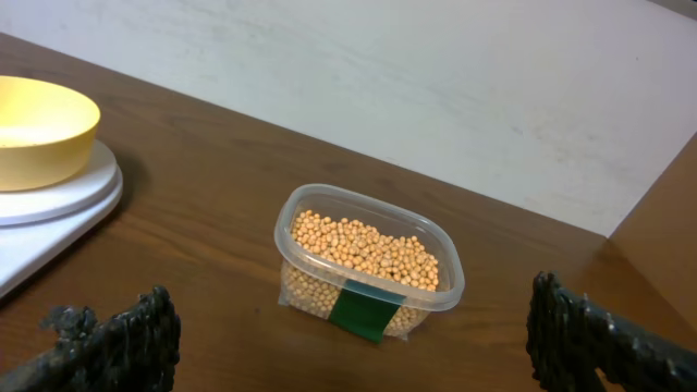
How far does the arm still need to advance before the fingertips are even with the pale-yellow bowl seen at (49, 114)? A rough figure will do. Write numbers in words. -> Twenty-four centimetres
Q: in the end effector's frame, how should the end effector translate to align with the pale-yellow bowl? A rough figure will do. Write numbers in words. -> Twenty-seven centimetres to the left, one centimetre up
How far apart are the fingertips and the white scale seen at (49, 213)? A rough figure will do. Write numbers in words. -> Twenty-eight centimetres
